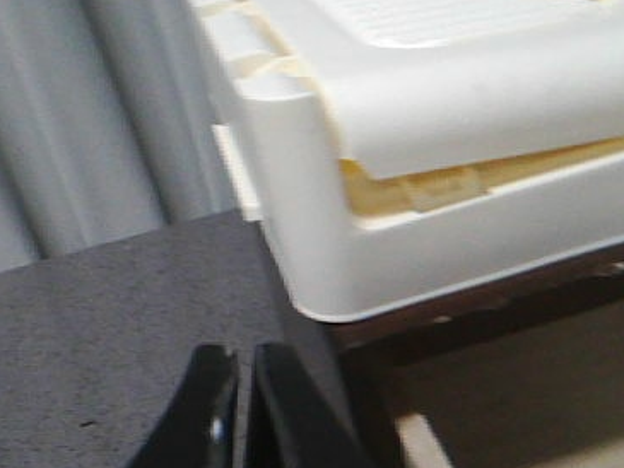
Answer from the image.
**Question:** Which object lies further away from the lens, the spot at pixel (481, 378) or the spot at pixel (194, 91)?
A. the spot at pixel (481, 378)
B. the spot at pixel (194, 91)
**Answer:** B

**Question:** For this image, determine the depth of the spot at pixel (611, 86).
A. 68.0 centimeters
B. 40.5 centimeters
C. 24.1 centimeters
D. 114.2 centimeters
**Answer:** C

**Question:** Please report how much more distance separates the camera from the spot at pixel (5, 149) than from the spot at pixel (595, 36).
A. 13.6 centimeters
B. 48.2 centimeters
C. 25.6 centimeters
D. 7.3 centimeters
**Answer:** B

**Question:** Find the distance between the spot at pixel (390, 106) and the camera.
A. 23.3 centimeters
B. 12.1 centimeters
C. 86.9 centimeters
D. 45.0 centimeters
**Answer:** A

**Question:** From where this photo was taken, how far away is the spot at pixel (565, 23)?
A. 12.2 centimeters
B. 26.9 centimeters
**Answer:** B

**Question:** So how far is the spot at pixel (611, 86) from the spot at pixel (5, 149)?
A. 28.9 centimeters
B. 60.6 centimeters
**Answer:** B

